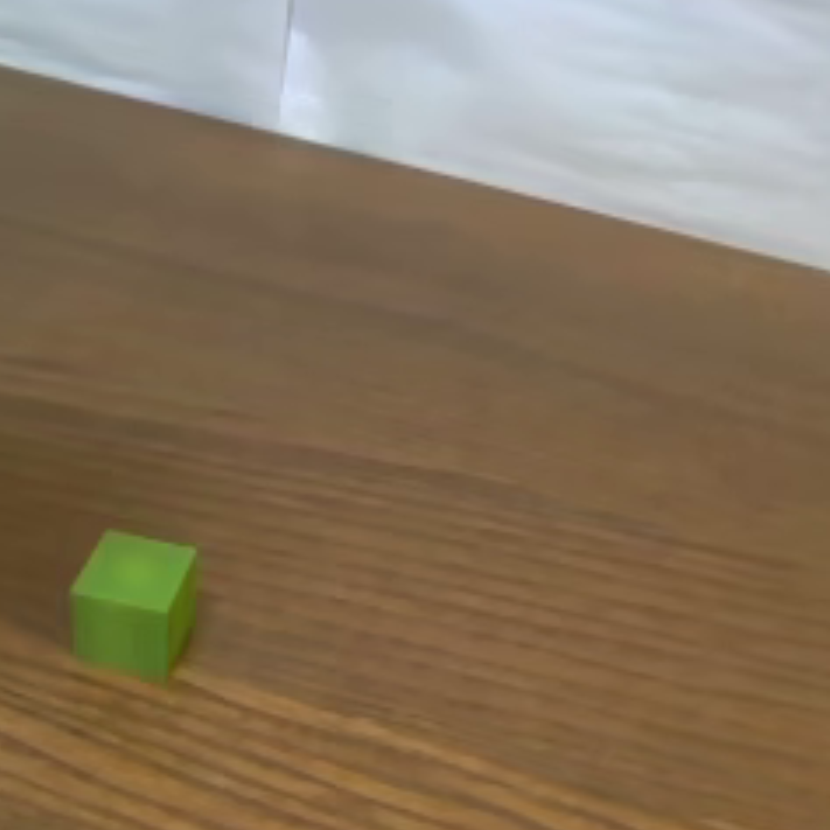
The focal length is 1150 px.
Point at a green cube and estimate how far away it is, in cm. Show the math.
Location: (141, 572)
Edges: (118, 668), (146, 541)
Apparent size = √((146 − 118)² + (668 − 541)²) = 130 px
Physical size ≈ 3.5 cm
Depth = focal length × physical size ÷ apparent size = 1150 × 3.5 ÷ 130 = 31.0 cm
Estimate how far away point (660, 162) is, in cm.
60.6
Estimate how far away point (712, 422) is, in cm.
46.8
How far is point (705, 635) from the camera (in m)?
0.36
